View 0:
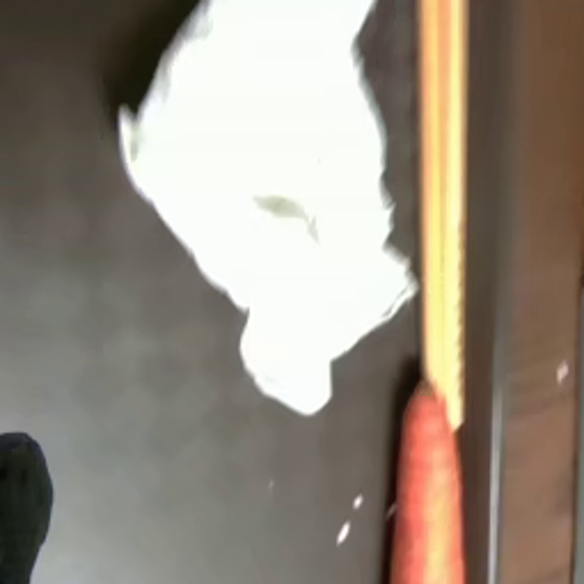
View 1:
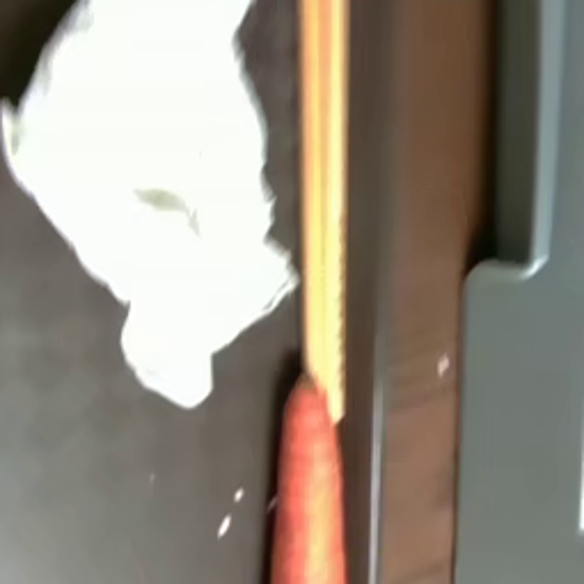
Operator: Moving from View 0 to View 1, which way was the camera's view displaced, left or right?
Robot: right
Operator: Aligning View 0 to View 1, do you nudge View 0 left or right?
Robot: left
